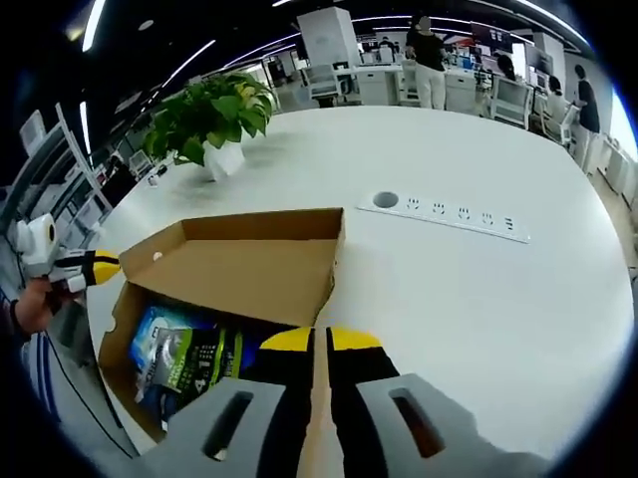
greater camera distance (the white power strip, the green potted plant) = the green potted plant
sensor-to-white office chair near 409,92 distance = 204.6 cm
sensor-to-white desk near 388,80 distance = 215.9 cm
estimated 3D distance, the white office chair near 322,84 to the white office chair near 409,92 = 123.6 cm
